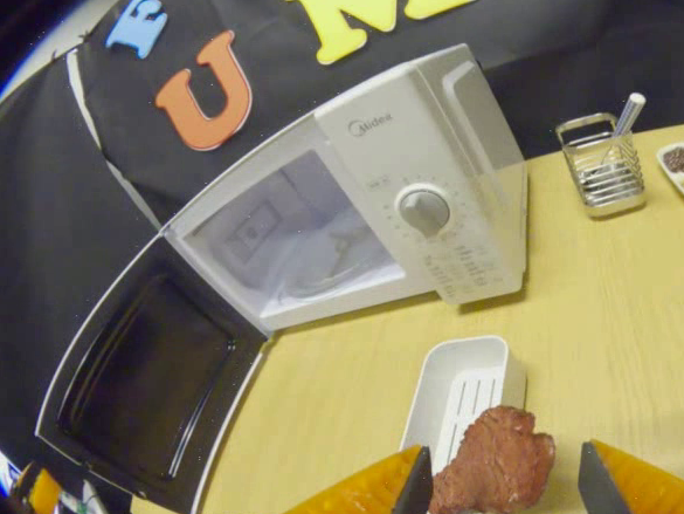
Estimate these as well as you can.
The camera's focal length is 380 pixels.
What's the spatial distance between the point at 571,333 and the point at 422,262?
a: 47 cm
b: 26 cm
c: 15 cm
c
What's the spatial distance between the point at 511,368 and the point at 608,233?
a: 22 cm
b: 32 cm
a
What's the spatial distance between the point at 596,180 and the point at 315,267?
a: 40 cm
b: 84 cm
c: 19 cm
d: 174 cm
a
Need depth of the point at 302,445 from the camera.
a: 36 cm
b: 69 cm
a
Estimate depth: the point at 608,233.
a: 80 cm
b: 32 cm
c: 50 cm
b
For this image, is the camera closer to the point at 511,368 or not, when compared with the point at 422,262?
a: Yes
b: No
a
